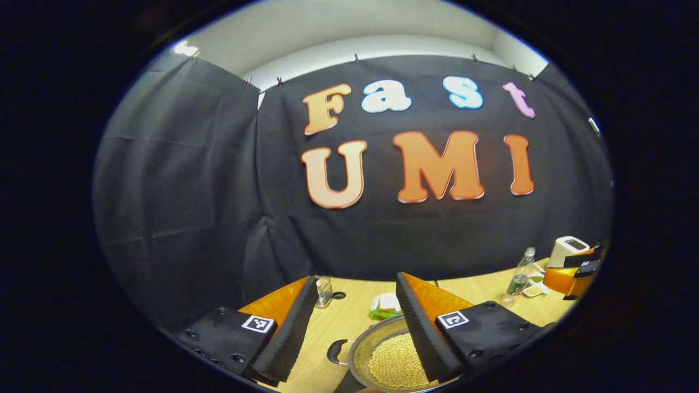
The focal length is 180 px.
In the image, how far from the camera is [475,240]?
542mm

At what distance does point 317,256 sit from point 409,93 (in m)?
1.038

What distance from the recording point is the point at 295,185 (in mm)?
909

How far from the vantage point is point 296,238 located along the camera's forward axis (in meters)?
0.916

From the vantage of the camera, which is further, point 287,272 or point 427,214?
point 287,272

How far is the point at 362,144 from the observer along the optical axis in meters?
0.726

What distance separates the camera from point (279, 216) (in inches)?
35.76

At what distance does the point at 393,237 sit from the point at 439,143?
47.4 centimetres

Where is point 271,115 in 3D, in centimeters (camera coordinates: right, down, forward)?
(-50.7, -61.5, 94.9)

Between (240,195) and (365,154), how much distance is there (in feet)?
2.176

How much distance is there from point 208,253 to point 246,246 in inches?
8.48

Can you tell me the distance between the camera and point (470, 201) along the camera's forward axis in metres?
0.554

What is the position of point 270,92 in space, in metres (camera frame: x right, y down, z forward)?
(-0.600, -0.923, 1.004)

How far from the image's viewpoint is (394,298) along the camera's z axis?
1.550 ft

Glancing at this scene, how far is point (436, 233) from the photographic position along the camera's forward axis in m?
0.623

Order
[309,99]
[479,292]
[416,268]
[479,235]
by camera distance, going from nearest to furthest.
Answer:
1. [479,292]
2. [479,235]
3. [416,268]
4. [309,99]

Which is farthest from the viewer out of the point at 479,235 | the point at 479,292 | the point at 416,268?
the point at 416,268

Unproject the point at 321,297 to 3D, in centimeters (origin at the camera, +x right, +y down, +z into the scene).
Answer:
(-9.4, 39.8, 52.0)

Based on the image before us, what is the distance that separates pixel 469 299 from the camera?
0.382 meters

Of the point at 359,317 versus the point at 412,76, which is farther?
the point at 412,76

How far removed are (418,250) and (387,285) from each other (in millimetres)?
211

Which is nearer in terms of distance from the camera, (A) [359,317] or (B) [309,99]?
(A) [359,317]

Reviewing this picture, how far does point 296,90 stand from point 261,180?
2.340 ft
